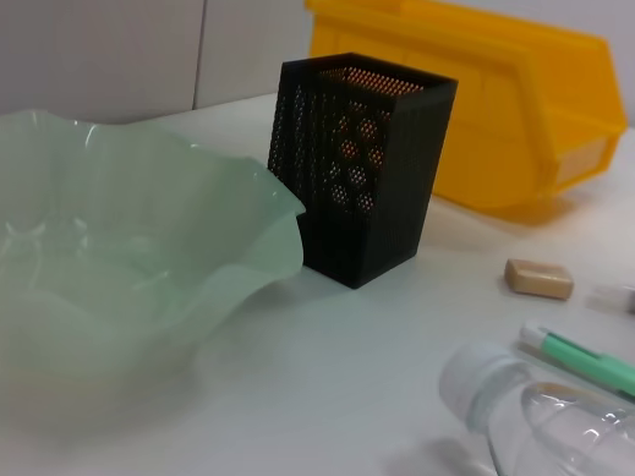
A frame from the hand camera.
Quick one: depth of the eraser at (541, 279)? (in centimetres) About 42.4 centimetres from the camera.
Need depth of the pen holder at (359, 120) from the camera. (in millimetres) It's roughly 379 millimetres from the lens.
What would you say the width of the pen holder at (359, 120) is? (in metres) Around 0.096 metres, I'd say.
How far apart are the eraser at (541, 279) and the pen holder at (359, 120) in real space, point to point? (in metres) It's about 0.146 metres.
